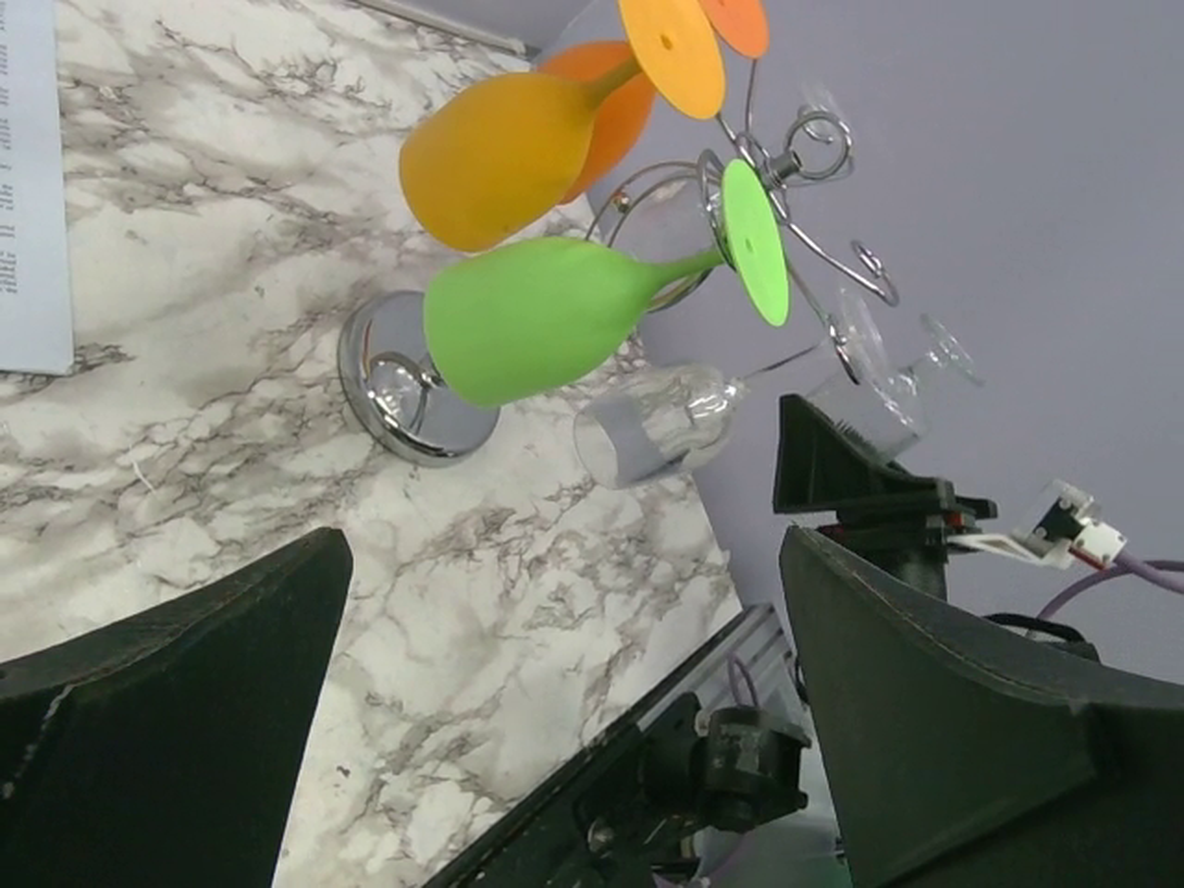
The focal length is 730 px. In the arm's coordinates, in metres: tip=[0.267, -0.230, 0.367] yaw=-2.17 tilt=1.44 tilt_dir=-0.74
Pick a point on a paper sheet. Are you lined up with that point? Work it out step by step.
Paper sheet: at (34, 263)
Going straight down, the gripper lands at: (69, 720)
Gap right in the picture ~ -0.092 m
Gap up in the picture ~ 0.234 m
Picture right, in the arm's axes = (cos(yaw), sin(yaw)) = (cos(-2.17), sin(-2.17)) = (-0.564, -0.826)
Picture up, in the arm's axes = (-sin(yaw), cos(yaw)) = (0.826, -0.564)
Move = gap right * picture right + gap up * picture up = -0.092 * (-0.564, -0.826) + 0.234 * (0.826, -0.564) = (0.245, -0.056) m
Target = tip + move = (0.267, -0.230) + (0.245, -0.056) = (0.512, -0.286) m
Distance to move = sqrt(0.245**2 + (-0.056)**2) = 0.251 m
Lined up (within 0.02 m)? 0.251 >= 0.02, so no
